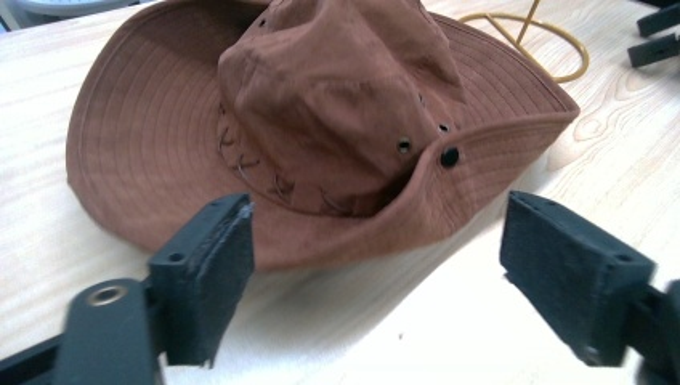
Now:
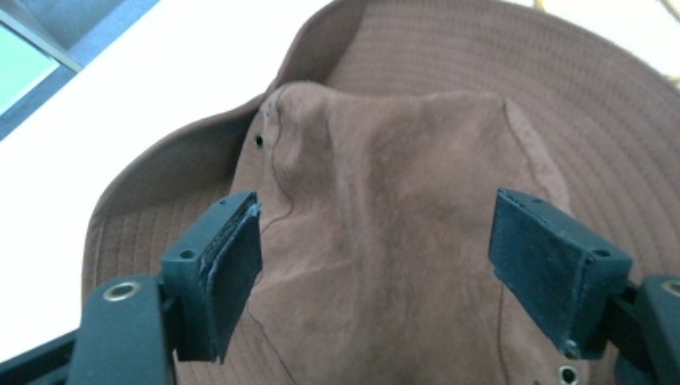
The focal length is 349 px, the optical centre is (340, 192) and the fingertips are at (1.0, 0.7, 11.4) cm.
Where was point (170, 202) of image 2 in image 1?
[180, 53]
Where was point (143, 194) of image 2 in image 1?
[165, 33]
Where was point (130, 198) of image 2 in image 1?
[156, 30]
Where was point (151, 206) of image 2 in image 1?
[166, 46]
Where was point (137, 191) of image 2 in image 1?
[162, 28]
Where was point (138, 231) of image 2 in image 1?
[149, 57]
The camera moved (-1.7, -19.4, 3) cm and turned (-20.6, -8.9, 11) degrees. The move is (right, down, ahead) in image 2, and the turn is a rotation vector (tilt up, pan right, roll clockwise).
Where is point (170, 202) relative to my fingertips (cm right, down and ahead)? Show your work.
Match in image 1: (180, 53)
Lens distortion: small
With the camera's turn undone = (180, 53) rotated by (20.6, 8.9, -11) degrees = (175, -69)
Parallax in y = -69 - 202 = -271 px
Pixels from centre = -69 - 192 = -261 px
Depth = (focal length * move down - pixels from centre * move ahead) / parallax = (349 * (-19.4) - (-261) * 3) / (-271) = (-6770.6 - (-783)) / (-271) = -5987.6 / (-271) = 22.1 cm
Right of the camera = (x - centre x) * depth / focal length = (170 - 340) * 22.1 / 349 = -10.8 cm
Down from the camera = (y - centre y) * depth / focal length = (202 - 192) * 22.1 / 349 = 0.6 cm
From the fingertips = (right, down, depth) - fingertips = (-10.8, 0.6, 22.1) - (1.0, 0.7, 11.4) = (-11.8, -0.1, 10.7) cm
Is that point where the fingertips would close? no
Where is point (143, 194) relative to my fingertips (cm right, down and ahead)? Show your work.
Match in image 1: (165, 33)
Lens distortion: small
With the camera's turn undone = (165, 33) rotated by (20.6, 8.9, -11) degrees = (152, -91)
Parallax in y = -91 - 194 = -285 px
Pixels from centre = -91 - 192 = -283 px
Depth = (focal length * move down - pixels from centre * move ahead) / parallax = (349 * (-19.4) - (-283) * 3) / (-285) = (-6770.6 - (-849)) / (-285) = -5921.6 / (-285) = 20.8 cm
Right of the camera = (x - centre x) * depth / focal length = (143 - 340) * 20.8 / 349 = -11.7 cm
Down from the camera = (y - centre y) * depth / focal length = (194 - 192) * 20.8 / 349 = 0.1 cm
From the fingertips = (right, down, depth) - fingertips = (-11.7, 0.1, 20.8) - (1.0, 0.7, 11.4) = (-12.7, -0.6, 9.4) cm
Is that point where the fingertips would close? no
